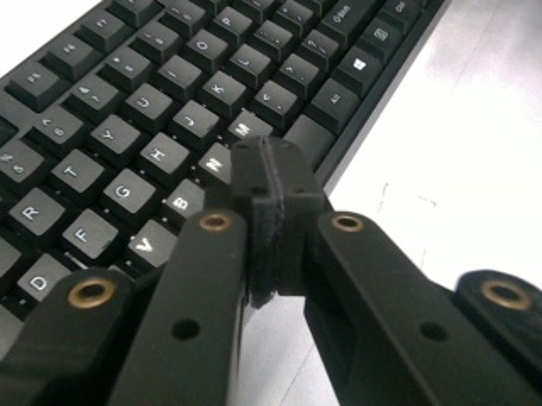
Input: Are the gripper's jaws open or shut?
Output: They look closed.
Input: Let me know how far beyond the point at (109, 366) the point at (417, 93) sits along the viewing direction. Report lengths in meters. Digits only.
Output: 0.140
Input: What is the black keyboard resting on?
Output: The keyboard is on a pale, whitish surface.
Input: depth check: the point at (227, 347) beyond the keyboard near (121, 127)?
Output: No.
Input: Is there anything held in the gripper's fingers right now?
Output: No, the gripper doesn't appear to be holding anything.
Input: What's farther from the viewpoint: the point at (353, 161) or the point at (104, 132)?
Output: point at (353, 161)
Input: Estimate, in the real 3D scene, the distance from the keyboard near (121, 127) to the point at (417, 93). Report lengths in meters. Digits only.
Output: 0.143
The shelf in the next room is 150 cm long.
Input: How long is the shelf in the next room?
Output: 150 cm
